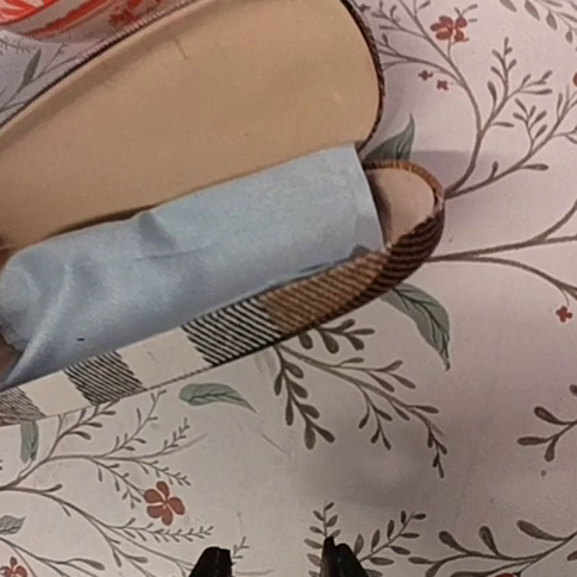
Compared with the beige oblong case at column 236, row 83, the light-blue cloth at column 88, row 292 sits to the left in the photo.
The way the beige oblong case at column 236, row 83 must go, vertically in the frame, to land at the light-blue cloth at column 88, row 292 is down.
